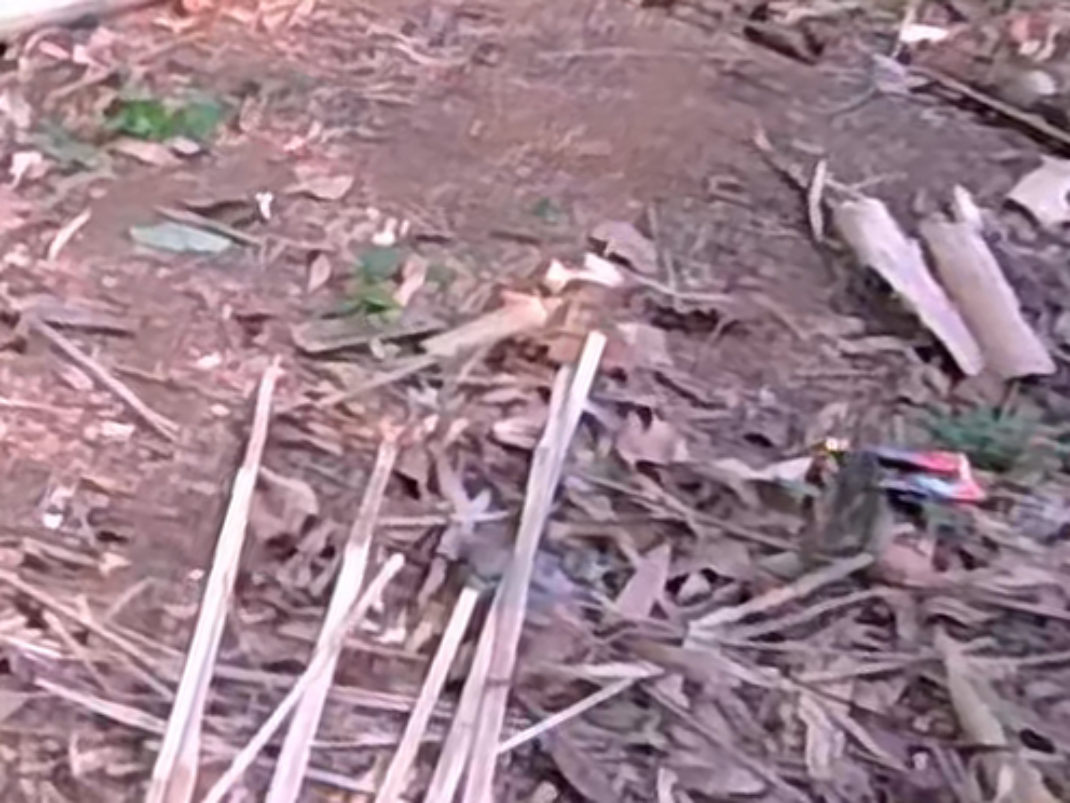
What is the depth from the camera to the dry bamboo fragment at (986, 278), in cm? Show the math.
Opposite edges: (955, 187), (1047, 375)
Actual size parallel to the image plane ≈ 21.1 cm
Size in the image = √((1047 − 955)² + (375 − 187)²) = 209 px
Focal length ≈ 1590 px
Distance = focal length × actual size ÷ size in the image = 1590 × 21.1 ÷ 209 = 160.5 cm
